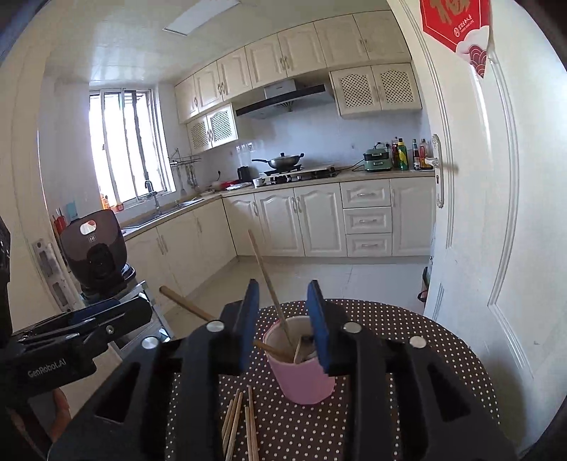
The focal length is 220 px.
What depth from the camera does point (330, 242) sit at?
1821 millimetres

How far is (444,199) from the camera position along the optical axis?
54.4cm

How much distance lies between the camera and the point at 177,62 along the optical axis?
4.944ft

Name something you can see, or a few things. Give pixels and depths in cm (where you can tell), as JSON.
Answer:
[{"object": "leaning chopstick", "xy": [268, 280]}, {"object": "table", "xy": [443, 351], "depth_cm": 22.2}, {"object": "cup", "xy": [301, 376], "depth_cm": 19.4}]

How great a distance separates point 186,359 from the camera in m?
0.059

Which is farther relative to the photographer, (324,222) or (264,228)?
(264,228)

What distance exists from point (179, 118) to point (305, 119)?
1473 millimetres

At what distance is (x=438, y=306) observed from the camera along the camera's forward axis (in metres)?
0.618

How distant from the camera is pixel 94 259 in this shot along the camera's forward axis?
0.570 m

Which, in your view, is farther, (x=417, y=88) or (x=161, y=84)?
(x=161, y=84)

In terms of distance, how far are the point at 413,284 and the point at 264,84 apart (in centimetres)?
204.5

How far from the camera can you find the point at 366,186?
4.985 ft

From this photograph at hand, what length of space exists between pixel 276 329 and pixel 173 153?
2475 millimetres

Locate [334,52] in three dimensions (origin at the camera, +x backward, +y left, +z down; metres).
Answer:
(-1.303, -0.439, -1.494)

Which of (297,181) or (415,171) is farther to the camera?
(297,181)

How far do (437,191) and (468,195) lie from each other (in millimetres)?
181

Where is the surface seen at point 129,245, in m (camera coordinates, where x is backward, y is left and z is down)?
(-1.216, 1.016, 0.078)

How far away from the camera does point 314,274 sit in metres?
1.778
